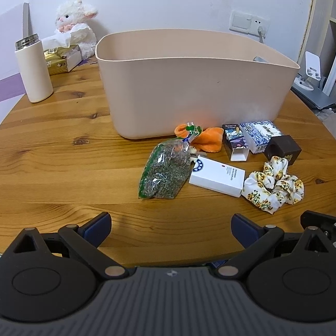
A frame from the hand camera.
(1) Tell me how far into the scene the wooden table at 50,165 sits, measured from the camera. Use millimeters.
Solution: 227 millimeters
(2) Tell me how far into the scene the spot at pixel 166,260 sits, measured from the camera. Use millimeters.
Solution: 159 millimeters
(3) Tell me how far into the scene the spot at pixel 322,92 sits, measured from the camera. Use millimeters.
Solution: 564 millimeters
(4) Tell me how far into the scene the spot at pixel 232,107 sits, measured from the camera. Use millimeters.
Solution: 237 millimeters
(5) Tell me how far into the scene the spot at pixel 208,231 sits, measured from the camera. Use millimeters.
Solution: 178 millimeters
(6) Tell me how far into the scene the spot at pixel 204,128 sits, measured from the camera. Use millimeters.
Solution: 257 millimeters
